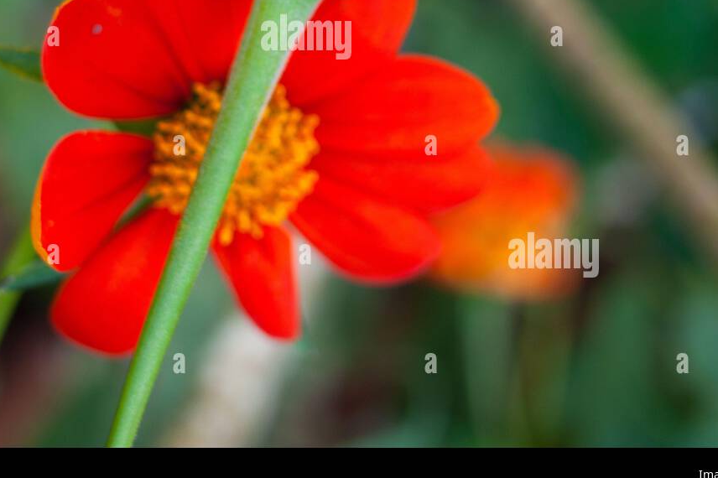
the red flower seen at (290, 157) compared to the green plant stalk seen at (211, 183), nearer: green plant stalk
